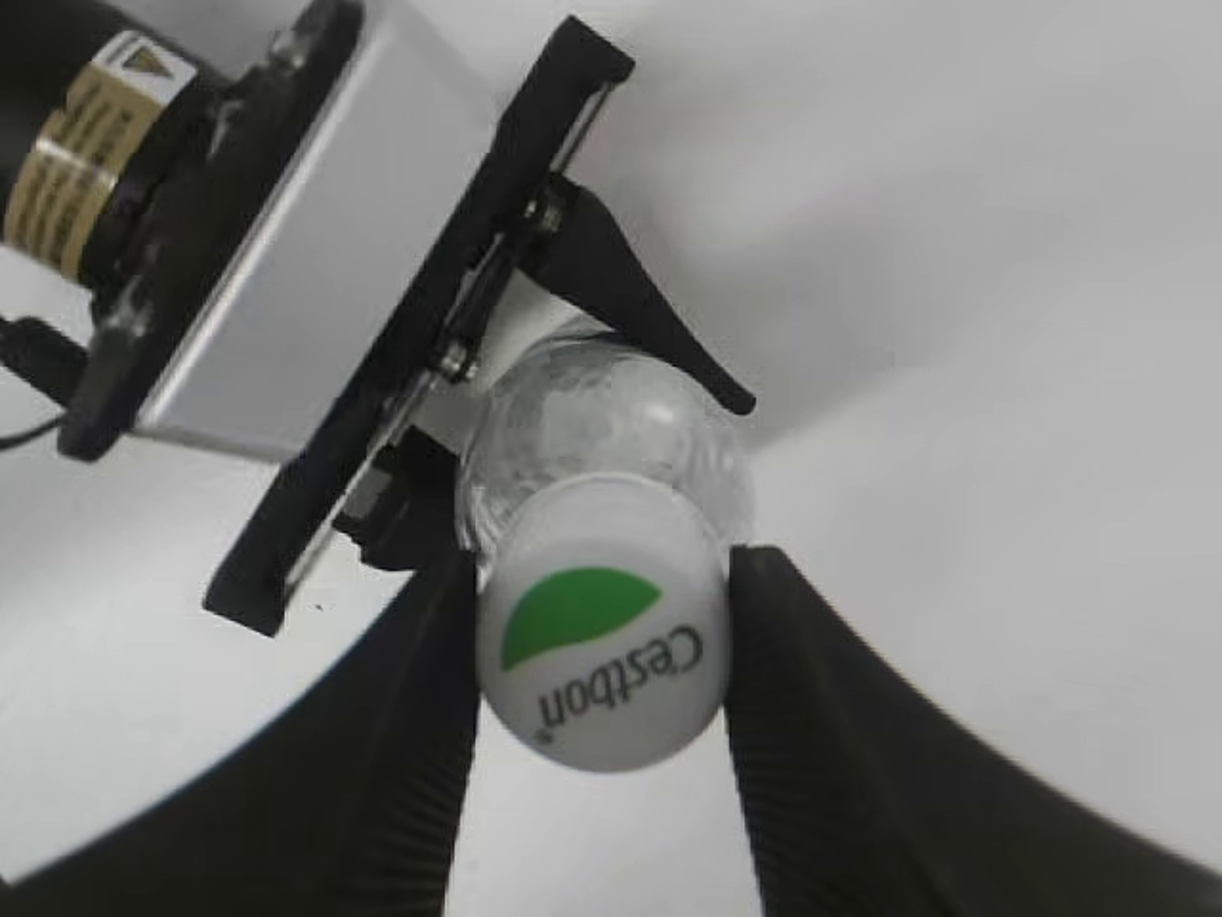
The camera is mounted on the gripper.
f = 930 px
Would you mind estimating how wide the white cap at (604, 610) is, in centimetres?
About 3.0 centimetres.
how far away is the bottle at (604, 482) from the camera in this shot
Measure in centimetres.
About 11.9 centimetres.
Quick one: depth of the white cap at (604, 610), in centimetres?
About 10.7 centimetres.
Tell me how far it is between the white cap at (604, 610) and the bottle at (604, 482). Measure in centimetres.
About 1.8 centimetres.
